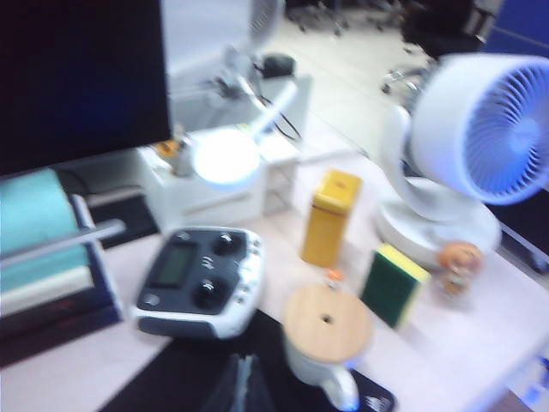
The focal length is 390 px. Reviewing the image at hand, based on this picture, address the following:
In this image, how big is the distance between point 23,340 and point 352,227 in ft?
1.71

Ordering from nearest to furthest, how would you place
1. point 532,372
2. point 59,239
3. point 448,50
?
1. point 59,239
2. point 532,372
3. point 448,50

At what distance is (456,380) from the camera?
1.647ft

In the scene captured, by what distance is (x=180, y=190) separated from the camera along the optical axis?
1.907ft

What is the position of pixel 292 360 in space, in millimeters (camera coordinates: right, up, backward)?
(13, -180, -459)

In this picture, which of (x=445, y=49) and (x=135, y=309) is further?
(x=445, y=49)

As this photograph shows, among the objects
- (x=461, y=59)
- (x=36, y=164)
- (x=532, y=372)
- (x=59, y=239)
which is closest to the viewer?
(x=36, y=164)

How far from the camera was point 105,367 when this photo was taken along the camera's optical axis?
0.47 meters

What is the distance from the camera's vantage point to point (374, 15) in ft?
17.40

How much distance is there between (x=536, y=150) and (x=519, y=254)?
1.45m

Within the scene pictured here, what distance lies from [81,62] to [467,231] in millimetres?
606

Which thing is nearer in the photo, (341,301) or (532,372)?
(341,301)

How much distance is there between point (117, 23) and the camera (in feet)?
1.31

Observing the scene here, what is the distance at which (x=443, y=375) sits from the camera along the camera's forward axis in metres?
0.51

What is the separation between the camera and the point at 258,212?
703 millimetres

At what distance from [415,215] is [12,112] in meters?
0.59

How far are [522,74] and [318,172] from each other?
0.43 metres

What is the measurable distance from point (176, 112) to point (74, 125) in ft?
0.87

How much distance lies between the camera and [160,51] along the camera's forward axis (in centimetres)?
44.4

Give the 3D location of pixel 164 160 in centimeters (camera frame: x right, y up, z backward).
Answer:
(-17.2, 6.9, -57.0)

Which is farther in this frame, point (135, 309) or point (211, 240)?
point (211, 240)

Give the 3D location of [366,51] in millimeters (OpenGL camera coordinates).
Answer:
(883, 1625, -4074)

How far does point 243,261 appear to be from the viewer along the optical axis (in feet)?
1.78
